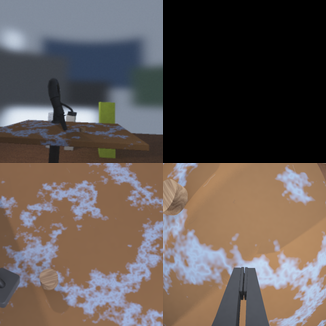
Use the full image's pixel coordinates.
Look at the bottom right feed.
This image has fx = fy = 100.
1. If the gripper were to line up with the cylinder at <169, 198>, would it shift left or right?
Left
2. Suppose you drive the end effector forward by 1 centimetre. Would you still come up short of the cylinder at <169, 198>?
Yes
